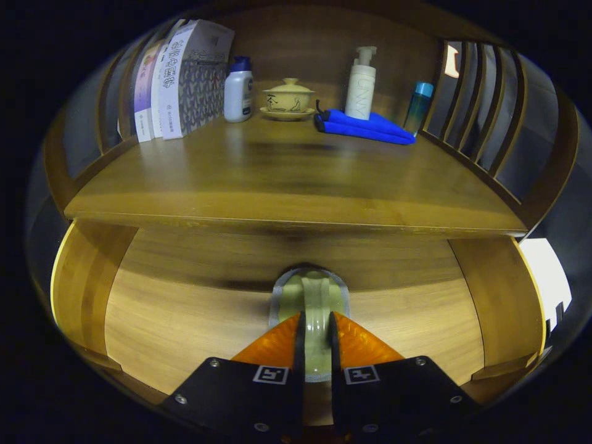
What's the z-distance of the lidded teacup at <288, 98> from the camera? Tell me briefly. Approximately 9.4 inches.
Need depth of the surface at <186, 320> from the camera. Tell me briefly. It's about 6.2 inches away.
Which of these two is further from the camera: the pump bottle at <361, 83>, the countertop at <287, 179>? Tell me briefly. The pump bottle, by depth.
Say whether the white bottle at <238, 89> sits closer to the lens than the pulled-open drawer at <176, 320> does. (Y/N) N
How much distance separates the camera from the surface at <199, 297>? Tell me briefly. The camera is 7.0 inches from the surface at <199, 297>.
